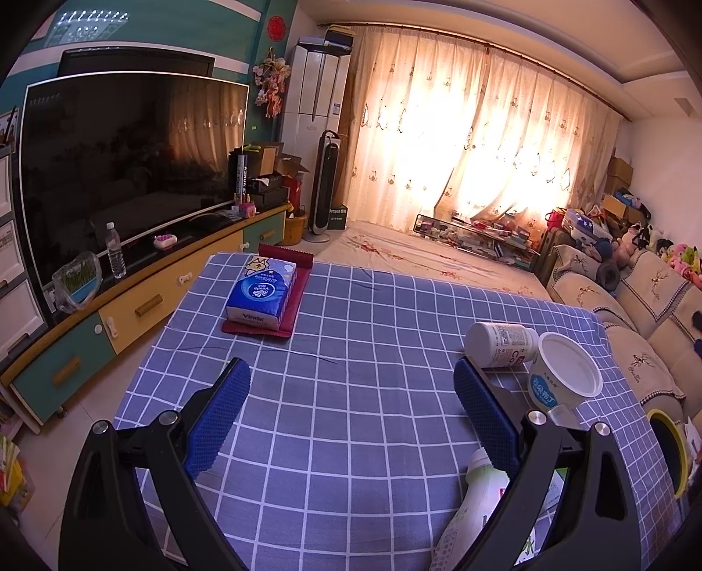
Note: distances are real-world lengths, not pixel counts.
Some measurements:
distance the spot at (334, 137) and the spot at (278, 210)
82 centimeters
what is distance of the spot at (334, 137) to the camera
200 centimeters
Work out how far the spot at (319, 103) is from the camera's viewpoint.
194 centimeters
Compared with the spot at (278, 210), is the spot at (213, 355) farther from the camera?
No
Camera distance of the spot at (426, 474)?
15 centimeters
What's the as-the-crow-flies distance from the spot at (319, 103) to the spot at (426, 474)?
252 centimeters
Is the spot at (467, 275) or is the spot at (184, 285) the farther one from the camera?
The spot at (467, 275)
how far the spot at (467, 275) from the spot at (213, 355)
187 centimeters
